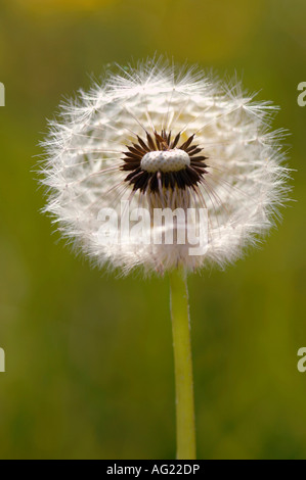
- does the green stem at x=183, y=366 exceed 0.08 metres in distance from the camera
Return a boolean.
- true
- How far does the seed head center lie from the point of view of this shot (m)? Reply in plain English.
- The camera is 0.175 metres from the seed head center.
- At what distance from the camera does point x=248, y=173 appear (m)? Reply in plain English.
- 0.195 metres.
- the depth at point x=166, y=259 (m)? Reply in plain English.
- I'd estimate 0.177 metres.
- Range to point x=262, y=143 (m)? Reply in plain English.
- The depth is 0.193 metres.
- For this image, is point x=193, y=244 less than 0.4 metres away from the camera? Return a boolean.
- true
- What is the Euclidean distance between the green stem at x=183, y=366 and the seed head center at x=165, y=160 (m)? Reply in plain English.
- 0.038 metres or so.
